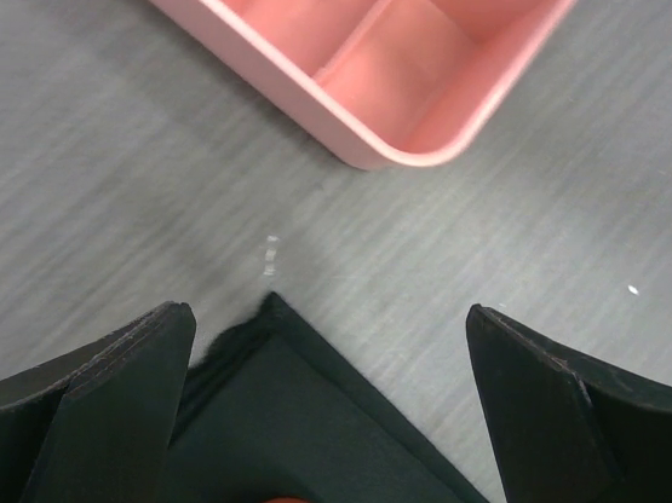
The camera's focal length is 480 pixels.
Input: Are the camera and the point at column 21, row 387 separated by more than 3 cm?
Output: yes
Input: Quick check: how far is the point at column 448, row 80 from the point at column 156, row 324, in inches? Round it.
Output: Estimated: 9 in.
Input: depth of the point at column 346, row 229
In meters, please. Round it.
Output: About 0.28 m.
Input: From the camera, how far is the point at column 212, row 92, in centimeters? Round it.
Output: Looks like 26 cm.
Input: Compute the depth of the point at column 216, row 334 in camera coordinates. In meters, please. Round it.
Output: The point at column 216, row 334 sits about 0.26 m away.
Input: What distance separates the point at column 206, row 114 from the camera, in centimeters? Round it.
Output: About 26 cm from the camera.
